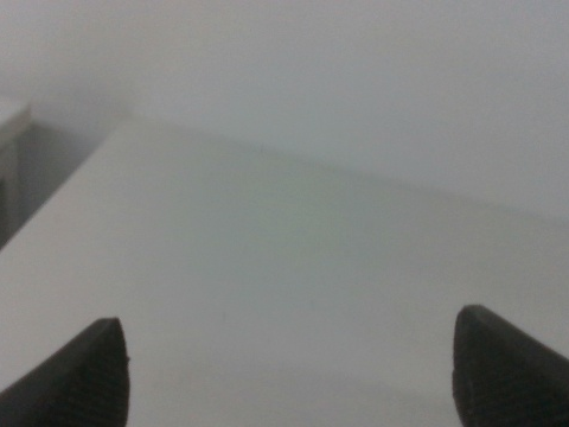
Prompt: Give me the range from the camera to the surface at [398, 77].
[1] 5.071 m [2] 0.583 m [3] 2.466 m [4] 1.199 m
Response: [2]

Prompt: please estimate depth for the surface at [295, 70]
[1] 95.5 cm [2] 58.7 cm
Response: [2]

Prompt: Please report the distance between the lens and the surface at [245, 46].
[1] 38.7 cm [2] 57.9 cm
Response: [2]

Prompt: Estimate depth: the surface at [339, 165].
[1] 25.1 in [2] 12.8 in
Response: [1]

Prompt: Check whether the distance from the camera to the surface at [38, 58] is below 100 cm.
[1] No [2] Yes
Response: [2]

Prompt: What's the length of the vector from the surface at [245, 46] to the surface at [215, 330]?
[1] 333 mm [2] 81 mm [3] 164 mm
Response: [1]

